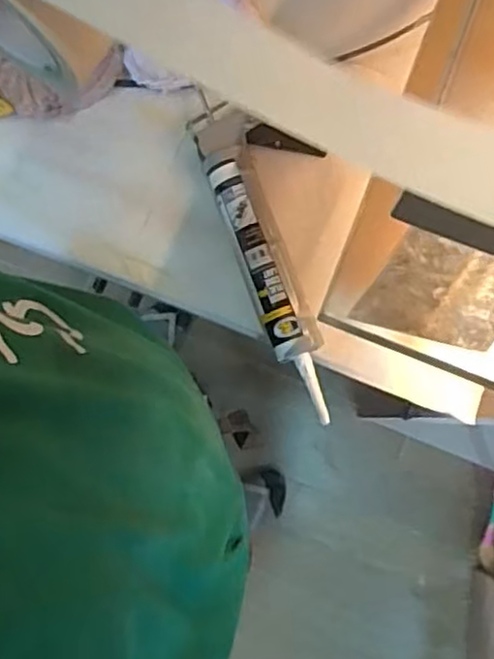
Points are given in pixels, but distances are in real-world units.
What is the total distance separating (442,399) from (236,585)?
292 mm

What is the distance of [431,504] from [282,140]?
102.5cm

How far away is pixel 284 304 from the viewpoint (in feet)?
2.258

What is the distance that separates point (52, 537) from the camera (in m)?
0.301

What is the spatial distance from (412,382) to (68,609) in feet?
1.629

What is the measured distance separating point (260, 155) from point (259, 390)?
0.824 m

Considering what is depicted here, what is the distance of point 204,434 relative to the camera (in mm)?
534

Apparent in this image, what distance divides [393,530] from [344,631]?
0.730 ft

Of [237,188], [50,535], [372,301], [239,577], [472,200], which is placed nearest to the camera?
[472,200]

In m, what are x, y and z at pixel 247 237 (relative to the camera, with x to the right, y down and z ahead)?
(0.000, -0.096, 0.696)

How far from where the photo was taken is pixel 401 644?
1.443 meters

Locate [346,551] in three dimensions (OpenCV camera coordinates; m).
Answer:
(0.209, 0.462, 1.490)

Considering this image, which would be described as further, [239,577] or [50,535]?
[239,577]

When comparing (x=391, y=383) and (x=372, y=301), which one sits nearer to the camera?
(x=372, y=301)

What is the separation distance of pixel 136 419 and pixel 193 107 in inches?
16.52

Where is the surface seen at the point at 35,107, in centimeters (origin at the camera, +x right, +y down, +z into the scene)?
(-23.5, -24.8, 73.3)

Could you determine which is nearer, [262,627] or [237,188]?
[237,188]

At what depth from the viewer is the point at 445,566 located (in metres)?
1.469

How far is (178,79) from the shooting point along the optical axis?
2.420 feet

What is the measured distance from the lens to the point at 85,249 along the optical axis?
73.3cm

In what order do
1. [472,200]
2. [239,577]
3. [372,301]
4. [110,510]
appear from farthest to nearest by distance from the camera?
[239,577] > [372,301] > [110,510] > [472,200]

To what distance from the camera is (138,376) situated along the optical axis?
476mm

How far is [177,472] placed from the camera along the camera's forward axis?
0.472m
